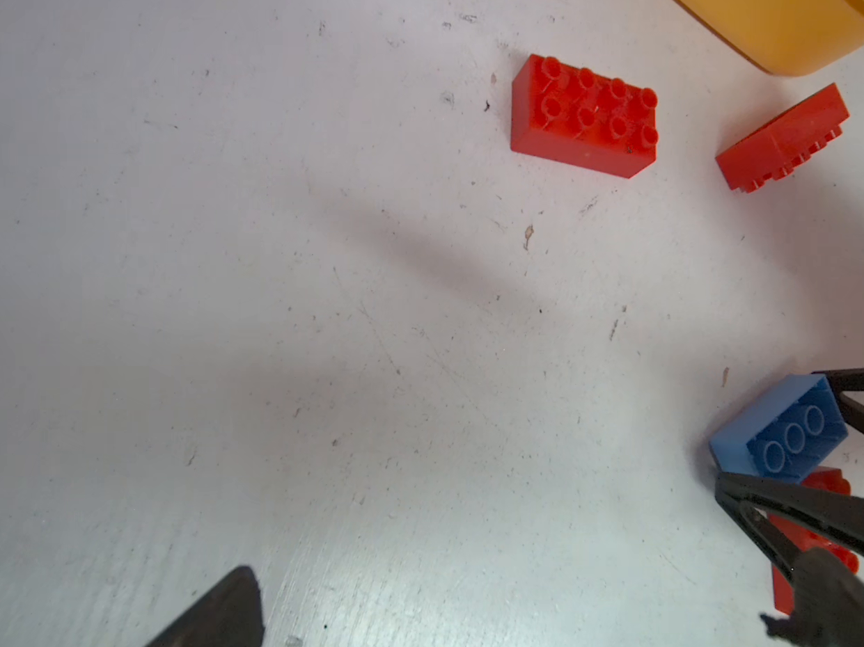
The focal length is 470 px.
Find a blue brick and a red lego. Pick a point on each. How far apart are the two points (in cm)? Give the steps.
Blue brick: pixel (787, 429), depth ≈ 21.6 cm
Red lego: pixel (583, 119), depth ≈ 19.9 cm
Gap in the image plane ≈ 16.0 cm
Depth gap = 21.6 − 19.9 = 1.7 cm
Distance = √(gap in the image plane² + depth gap²) = √(16.0² + 1.7²) = 16.1 cm
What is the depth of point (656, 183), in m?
0.235
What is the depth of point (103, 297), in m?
0.148
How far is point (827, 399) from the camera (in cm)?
22.9
